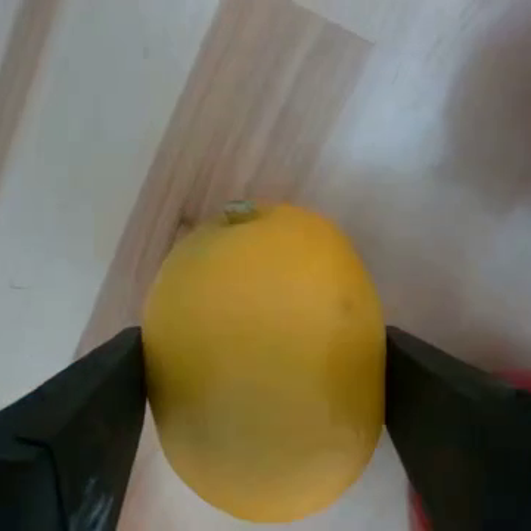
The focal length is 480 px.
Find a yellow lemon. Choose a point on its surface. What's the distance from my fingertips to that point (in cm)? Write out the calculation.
Where the fingertips would meet: at (263, 351), depth ≈ 10.9 cm
Yellow lemon: at (264, 359), depth ≈ 8.6 cm
Forward = object depth - fingertip depth = 8.6 - 10.9 = -2.3 cm
Right of the fingertips ≈ -0.2 cm
Down from the fingertips ≈ -0.2 cm
Total distance = √(forward² + right² + down²) = √((-2.3)² + (-0.2)² + (-0.2)²) = 2.3 cm
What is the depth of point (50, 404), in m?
0.07
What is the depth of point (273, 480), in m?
0.09
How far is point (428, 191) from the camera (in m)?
0.12
